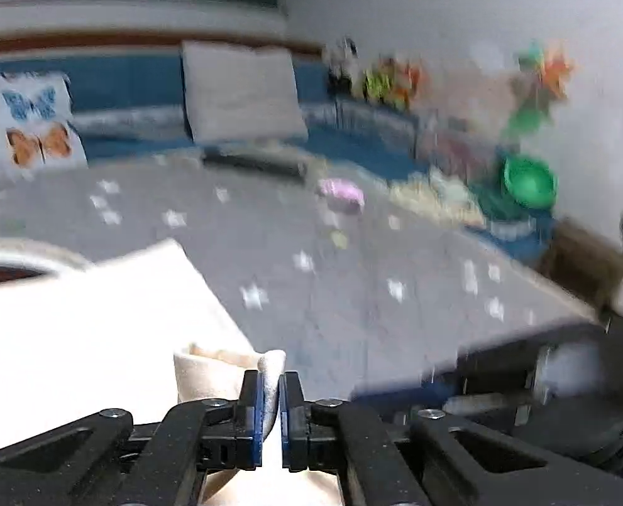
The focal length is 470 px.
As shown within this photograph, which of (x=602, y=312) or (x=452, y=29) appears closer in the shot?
(x=602, y=312)

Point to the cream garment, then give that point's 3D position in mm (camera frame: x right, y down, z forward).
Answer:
(29, 361), at (-191, 74, 271)

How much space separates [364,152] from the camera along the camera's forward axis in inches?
82.57

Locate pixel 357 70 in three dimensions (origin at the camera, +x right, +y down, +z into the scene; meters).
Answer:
(0.269, -1.020, 2.483)

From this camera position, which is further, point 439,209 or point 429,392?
point 439,209

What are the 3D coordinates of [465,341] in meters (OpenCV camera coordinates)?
(0.138, 0.078, 0.396)

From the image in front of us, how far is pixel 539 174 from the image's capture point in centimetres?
182.6

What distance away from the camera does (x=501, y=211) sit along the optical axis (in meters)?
1.591

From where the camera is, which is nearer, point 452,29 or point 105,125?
point 105,125

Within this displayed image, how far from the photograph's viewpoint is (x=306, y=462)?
0.099 metres

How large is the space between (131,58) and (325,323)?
1.779m

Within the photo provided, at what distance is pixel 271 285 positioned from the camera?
418 millimetres

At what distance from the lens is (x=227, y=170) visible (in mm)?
673

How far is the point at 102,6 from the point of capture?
6.733ft

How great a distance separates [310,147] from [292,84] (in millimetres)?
393

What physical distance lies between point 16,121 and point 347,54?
1.814 metres

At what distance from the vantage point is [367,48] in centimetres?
247.4

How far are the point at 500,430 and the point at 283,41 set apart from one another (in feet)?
9.733
